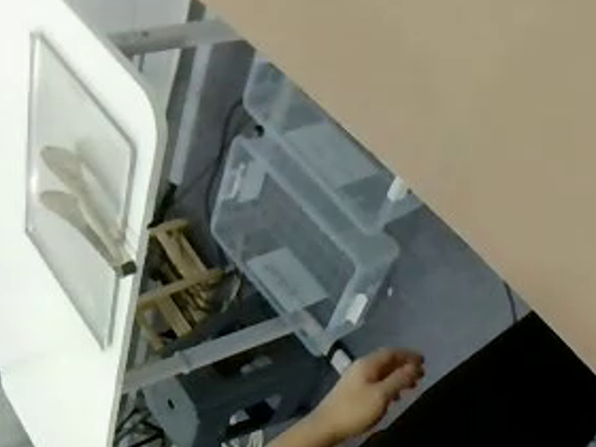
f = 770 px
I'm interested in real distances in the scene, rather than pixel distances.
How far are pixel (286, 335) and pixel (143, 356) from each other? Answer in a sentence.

I get 0.7 m.

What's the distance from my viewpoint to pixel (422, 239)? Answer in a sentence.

It's roughly 1.9 m from the lens.

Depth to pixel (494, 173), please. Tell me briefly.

Maybe 0.5 m.

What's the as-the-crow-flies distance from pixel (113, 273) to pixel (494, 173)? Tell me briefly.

approx 0.7 m

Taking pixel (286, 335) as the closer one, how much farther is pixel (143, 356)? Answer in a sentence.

My estimate is 0.4 m.

